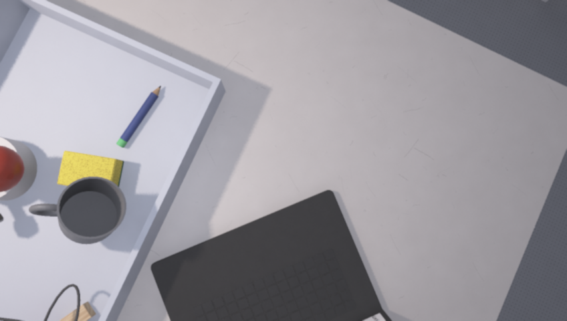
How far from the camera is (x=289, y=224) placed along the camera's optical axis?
703 millimetres

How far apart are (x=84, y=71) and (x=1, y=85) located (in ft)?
0.49

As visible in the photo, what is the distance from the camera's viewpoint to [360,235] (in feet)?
2.35

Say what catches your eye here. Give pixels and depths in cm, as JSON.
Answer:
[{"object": "mug", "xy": [87, 209], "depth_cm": 66.4}, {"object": "marker", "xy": [138, 118], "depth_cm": 70.3}, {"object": "block", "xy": [83, 313], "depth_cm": 66.4}, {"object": "sponge", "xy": [88, 167], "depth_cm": 66.7}]

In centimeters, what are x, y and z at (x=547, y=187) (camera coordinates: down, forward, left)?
(5.1, 73.9, -49.4)

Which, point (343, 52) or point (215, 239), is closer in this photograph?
point (215, 239)

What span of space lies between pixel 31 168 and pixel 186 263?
314 millimetres

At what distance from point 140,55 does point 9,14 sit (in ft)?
0.76

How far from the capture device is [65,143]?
70.9 cm

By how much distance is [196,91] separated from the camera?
726 mm

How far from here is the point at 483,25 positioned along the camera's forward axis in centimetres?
174.0

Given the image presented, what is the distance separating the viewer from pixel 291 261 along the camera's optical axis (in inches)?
27.44

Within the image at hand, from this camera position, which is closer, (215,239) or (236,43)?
(215,239)

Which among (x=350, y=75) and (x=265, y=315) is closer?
(x=265, y=315)

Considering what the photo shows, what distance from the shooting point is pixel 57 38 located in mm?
725

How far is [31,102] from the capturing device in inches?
28.06

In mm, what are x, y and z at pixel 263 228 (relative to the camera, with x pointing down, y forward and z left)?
(120, 700, 36)

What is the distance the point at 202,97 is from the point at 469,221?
53.9 centimetres
